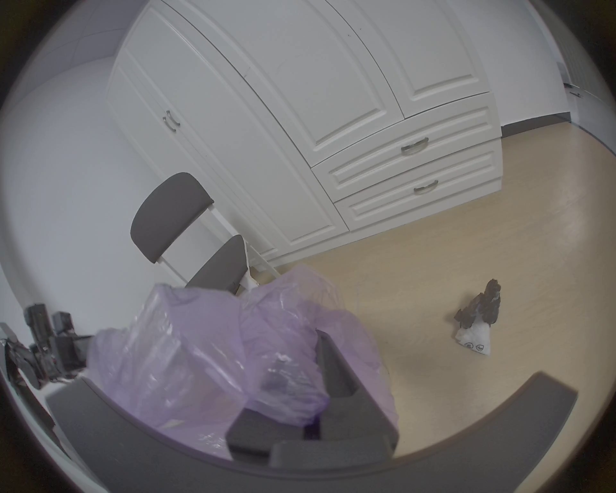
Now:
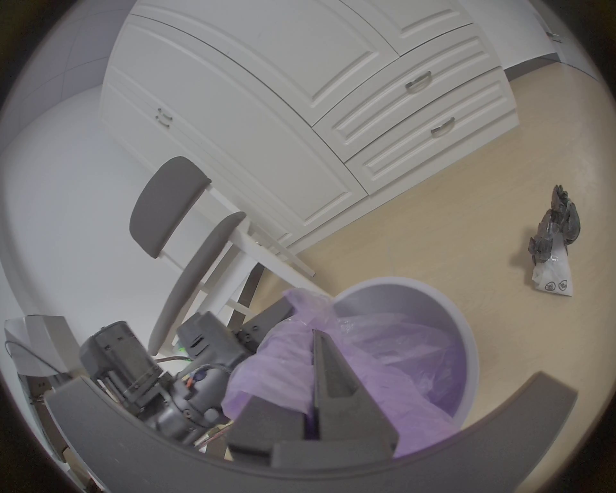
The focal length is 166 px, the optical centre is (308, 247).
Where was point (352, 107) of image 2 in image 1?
[350, 158]
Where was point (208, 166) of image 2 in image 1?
[210, 179]
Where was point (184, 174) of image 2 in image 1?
[189, 190]
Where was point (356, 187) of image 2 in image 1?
[340, 223]
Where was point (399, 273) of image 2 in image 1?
[361, 306]
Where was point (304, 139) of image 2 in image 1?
[302, 176]
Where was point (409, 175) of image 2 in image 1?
[388, 220]
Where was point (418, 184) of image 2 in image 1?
[394, 228]
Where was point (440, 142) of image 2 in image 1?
[421, 199]
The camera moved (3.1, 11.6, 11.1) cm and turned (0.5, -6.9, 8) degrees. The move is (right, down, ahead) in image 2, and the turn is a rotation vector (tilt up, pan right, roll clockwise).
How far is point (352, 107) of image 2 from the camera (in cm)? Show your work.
Same point in image 1: (350, 158)
Lens distortion: too large to triangulate
Depth: about 44.7 cm
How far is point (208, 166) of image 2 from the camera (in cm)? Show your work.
Same point in image 1: (210, 179)
Lens distortion: too large to triangulate
Depth: about 69.1 cm
